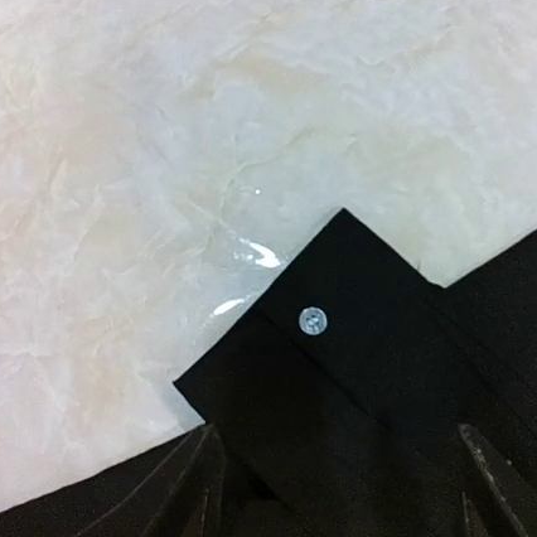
Input: Is the offset between the small pale button at (313, 322) and the gripper's pointing line larger than 0.05m?
Output: No
Input: Would the fingertips overshoot the small pale button at (313, 322) if the gripper advanced 0.12m?
Output: Yes
